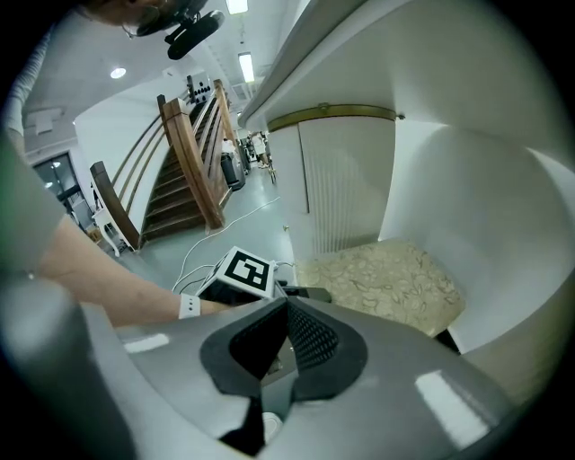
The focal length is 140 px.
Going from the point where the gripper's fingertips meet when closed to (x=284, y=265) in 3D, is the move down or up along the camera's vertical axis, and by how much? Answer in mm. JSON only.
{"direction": "down", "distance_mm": 180}

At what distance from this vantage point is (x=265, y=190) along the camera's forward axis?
2215 mm

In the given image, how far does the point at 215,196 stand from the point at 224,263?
1.390m

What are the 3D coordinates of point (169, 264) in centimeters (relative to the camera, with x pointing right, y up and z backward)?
(-108.6, -33.6, -104.8)

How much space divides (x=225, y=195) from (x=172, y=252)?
1217 mm

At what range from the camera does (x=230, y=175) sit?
2.419 meters

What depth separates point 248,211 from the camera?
65.25 inches

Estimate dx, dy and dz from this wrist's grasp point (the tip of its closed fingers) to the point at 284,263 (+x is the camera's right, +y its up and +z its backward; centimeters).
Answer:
(0.1, -17.1, -76.3)

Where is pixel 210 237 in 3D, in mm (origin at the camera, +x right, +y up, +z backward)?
(-756, -89, -1301)

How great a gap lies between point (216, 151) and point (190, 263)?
5.979 feet

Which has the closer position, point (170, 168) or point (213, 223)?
point (213, 223)

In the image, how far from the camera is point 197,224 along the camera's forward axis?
1.526 metres

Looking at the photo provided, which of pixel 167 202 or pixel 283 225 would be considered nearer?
pixel 283 225

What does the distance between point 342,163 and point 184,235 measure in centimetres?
180.3

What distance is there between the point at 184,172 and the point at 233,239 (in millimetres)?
767

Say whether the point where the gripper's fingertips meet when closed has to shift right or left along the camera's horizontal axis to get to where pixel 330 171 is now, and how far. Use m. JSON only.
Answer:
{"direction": "right", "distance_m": 0.107}

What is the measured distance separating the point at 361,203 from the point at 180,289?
3.827 feet

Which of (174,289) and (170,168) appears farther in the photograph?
(170,168)

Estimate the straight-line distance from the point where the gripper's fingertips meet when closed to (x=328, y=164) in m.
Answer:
0.277

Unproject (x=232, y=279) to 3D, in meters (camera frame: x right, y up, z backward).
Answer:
(-0.068, -0.065, -0.164)

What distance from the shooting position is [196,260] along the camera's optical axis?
3.429 feet

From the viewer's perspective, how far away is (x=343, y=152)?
0.808ft

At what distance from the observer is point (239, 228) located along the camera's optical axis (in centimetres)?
135.0

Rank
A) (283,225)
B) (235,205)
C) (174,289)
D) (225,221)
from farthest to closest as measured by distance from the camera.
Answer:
(235,205), (225,221), (283,225), (174,289)

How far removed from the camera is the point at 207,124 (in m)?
1.429

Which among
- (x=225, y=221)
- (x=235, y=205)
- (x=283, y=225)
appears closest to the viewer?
(x=283, y=225)

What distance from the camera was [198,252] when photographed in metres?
1.129
